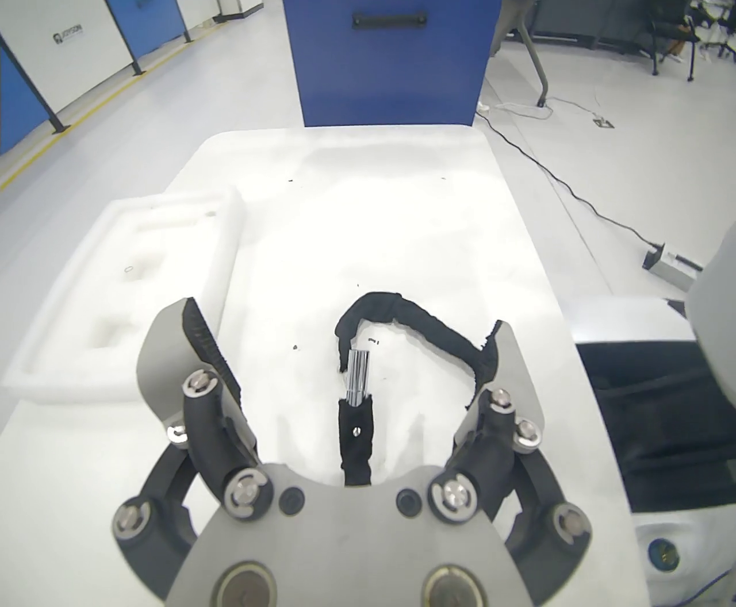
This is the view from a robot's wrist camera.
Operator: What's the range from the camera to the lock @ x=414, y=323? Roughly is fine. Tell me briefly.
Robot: Roughly 29 cm.
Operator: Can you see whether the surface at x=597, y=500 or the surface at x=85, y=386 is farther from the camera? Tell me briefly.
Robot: Looks like the surface at x=85, y=386.
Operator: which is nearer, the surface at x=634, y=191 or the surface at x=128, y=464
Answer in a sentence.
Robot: The surface at x=128, y=464 is closer to the camera.
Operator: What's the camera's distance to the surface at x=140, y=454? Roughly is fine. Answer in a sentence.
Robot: I'd estimate 23 cm.
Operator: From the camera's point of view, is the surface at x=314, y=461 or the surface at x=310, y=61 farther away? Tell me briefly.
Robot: the surface at x=310, y=61
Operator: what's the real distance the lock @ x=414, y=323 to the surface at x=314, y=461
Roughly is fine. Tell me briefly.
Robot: Around 16 cm.
